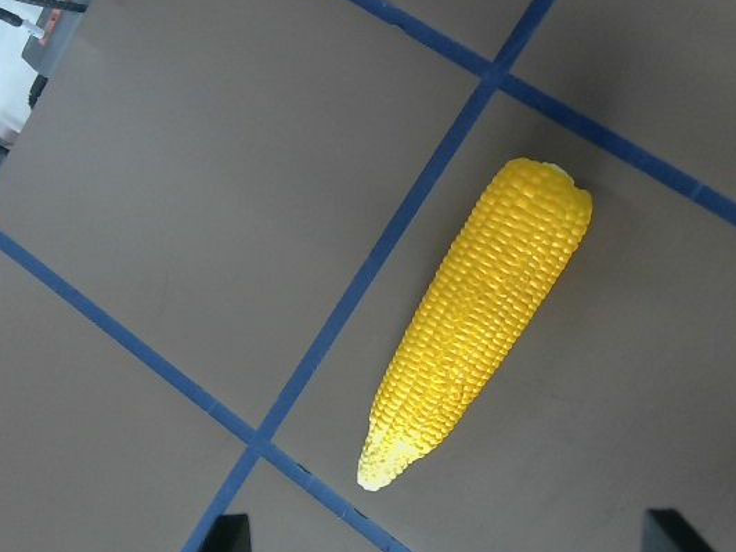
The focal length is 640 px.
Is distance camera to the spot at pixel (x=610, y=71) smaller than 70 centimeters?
yes
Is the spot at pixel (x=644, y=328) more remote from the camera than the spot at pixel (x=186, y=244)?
no
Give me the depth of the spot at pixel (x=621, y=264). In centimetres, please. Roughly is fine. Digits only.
31
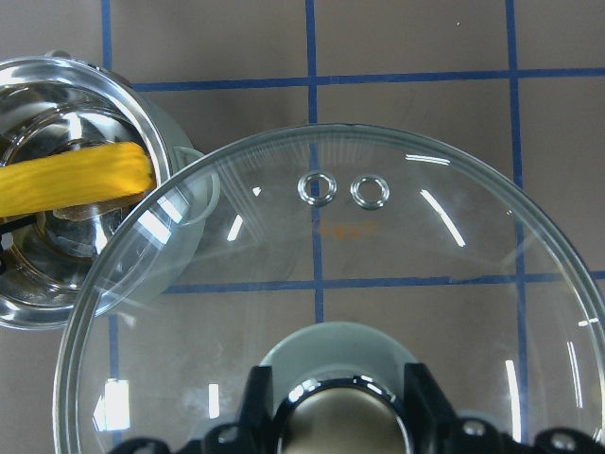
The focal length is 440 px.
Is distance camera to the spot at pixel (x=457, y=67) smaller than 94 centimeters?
yes
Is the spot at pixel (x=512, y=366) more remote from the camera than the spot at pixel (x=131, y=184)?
yes
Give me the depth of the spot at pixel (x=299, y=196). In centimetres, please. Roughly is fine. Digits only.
24
